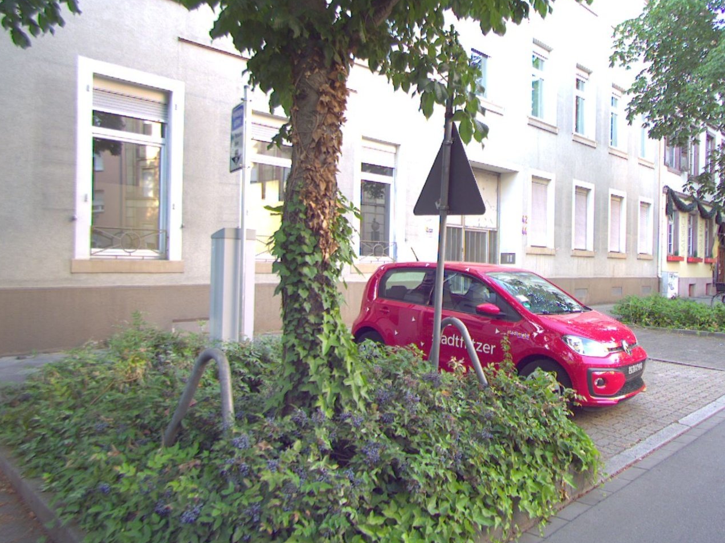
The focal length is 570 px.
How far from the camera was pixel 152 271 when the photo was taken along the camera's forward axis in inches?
341

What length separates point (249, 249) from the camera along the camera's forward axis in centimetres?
3598

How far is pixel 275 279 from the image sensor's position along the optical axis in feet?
32.7

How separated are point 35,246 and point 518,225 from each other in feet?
36.2

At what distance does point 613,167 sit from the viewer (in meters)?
18.4

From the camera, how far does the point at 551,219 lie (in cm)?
1597

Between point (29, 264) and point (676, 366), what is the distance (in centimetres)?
900

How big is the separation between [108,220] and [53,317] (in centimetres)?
150

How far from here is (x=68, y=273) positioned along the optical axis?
7938 millimetres

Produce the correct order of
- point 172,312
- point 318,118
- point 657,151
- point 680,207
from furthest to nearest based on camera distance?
point 680,207 > point 657,151 > point 172,312 > point 318,118

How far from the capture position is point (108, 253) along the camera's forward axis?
841 centimetres

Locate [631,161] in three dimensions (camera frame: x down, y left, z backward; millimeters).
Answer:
(-3791, -9641, -19362)

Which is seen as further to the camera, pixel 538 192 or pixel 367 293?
pixel 538 192

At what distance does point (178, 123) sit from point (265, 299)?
3.01m

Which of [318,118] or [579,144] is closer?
[318,118]

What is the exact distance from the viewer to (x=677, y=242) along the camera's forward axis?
22.8 meters

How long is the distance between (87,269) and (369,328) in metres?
3.91

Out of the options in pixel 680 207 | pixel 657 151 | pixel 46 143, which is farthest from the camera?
pixel 680 207

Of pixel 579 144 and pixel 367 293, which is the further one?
pixel 579 144

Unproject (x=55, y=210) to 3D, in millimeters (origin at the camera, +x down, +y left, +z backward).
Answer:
(-768, 3980, -7808)

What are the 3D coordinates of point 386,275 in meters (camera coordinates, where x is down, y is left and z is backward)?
(0.05, -0.32, -7.09)

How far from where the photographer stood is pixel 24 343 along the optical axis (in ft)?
24.8

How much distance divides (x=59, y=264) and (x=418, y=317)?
4839mm
